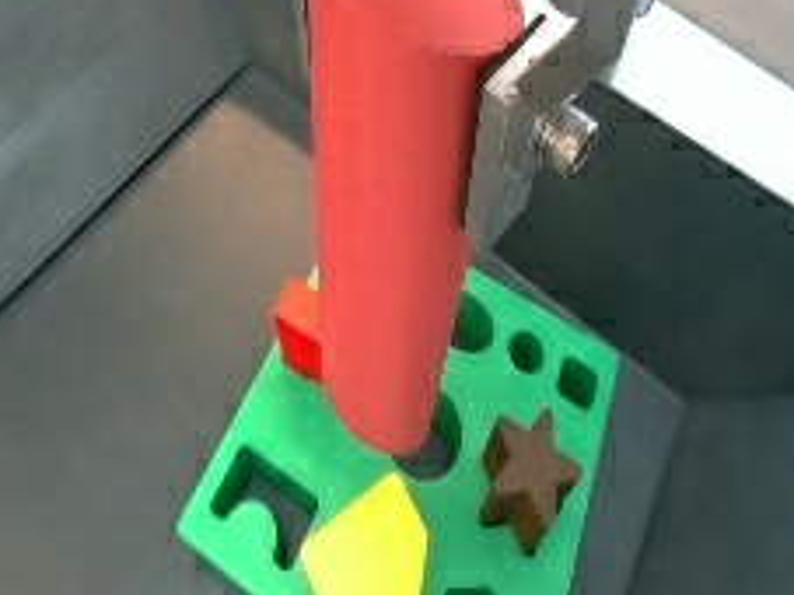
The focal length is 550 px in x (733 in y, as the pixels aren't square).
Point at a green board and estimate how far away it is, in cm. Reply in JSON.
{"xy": [512, 358], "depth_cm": 43.3}
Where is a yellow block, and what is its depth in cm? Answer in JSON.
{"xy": [365, 568], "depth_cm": 28.9}
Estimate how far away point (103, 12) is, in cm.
51.2
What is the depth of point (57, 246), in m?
0.480
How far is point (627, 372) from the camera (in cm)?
45.4
